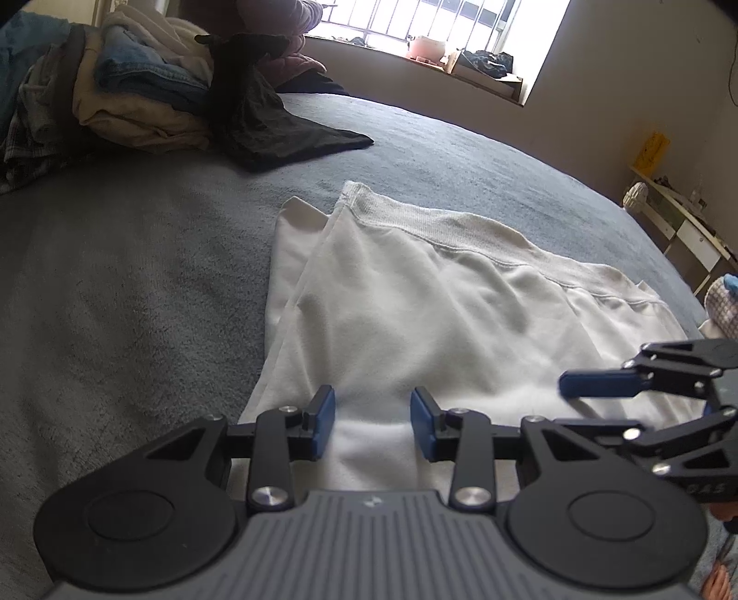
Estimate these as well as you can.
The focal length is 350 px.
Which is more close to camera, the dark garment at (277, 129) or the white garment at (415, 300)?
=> The white garment.
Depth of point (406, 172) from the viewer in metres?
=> 0.41 m.
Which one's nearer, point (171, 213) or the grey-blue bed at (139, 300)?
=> The grey-blue bed at (139, 300).
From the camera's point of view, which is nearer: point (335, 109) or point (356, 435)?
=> Point (356, 435).
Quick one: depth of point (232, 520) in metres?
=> 0.05 m.
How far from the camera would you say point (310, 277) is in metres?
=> 0.18 m.
